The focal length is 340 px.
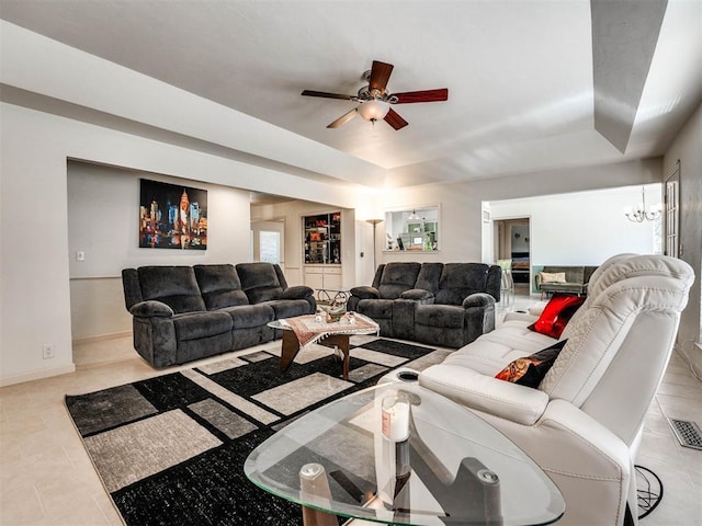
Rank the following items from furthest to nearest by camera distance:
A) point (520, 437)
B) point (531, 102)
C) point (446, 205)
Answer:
point (446, 205), point (531, 102), point (520, 437)

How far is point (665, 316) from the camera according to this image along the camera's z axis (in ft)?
3.77

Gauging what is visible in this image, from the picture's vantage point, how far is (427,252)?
660 centimetres

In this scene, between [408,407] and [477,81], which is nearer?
[408,407]

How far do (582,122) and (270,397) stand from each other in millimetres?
4622

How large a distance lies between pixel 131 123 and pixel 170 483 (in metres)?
3.33

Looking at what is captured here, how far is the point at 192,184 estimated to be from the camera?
5.32 m

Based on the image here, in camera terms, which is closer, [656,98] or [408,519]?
[408,519]

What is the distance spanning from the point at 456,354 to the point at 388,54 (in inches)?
93.6

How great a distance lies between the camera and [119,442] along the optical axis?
2.01 meters

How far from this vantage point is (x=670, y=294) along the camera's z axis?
3.73ft

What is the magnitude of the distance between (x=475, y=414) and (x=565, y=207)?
29.3ft

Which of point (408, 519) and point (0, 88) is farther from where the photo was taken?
point (0, 88)

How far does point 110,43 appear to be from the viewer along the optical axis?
8.41 ft

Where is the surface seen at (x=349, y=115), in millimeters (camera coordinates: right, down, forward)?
(-15, -1380, 3164)

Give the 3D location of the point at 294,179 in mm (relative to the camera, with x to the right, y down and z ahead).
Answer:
(-952, -1415, 5703)

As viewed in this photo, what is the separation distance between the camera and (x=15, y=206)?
119 inches

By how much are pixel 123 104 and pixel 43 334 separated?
227 cm

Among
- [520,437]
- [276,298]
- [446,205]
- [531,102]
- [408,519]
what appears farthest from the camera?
[446,205]

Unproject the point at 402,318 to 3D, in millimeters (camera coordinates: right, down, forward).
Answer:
(647, 702, 4289)

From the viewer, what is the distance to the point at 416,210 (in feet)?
22.6

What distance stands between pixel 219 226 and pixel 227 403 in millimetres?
3856

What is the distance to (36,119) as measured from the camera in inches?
123
